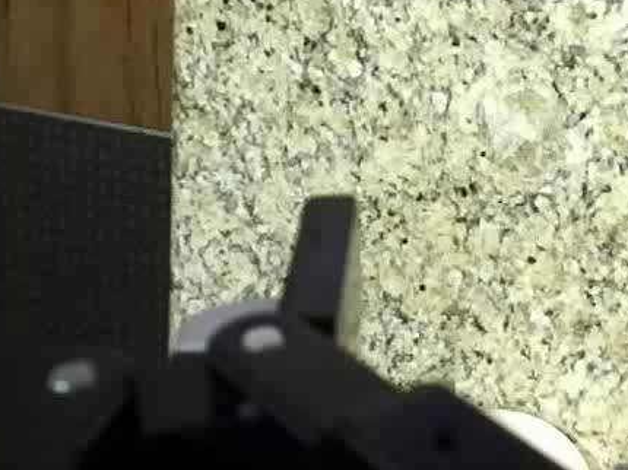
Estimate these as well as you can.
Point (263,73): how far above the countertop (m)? It's 0.000 m up.
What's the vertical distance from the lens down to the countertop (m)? The camera is at 0.604 m.
